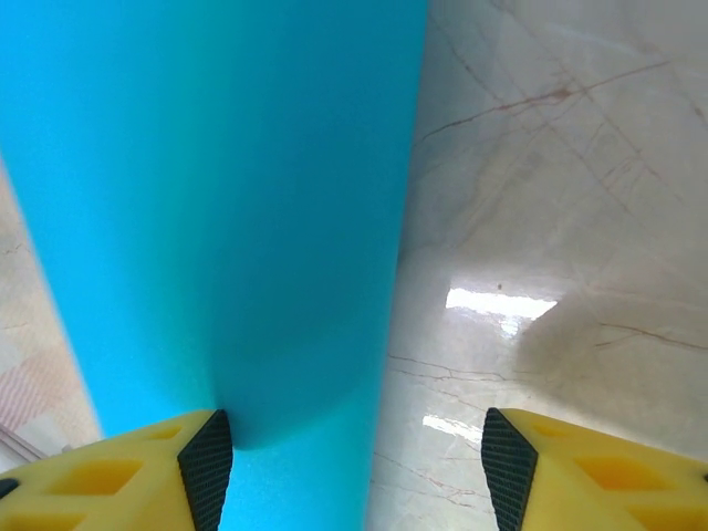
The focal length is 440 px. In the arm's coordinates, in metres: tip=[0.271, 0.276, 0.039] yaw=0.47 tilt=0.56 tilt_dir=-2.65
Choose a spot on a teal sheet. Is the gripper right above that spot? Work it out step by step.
Teal sheet: pixel (205, 154)
Going straight down, the gripper lands at: (412, 357)
Error right in the picture: about -0.032 m
Error up in the picture: about 0.057 m
Picture right, in the arm's axes = (cos(yaw), sin(yaw)) = (cos(0.47), sin(0.47)) = (0.892, 0.453)
Picture up, in the arm's axes = (-sin(yaw), cos(yaw)) = (-0.453, 0.892)
Move = error right * picture right + error up * picture up = -0.032 * (0.892, 0.453) + 0.057 * (-0.453, 0.892) = (-0.054, 0.036) m
Goal = tip + move = (0.271, 0.276) + (-0.054, 0.036) = (0.217, 0.312) m
Length of the move = sqrt((-0.054)^2 + 0.036^2) = 0.065 m
Lined up (within 0.02 m)? 0.065 >= 0.02, so no
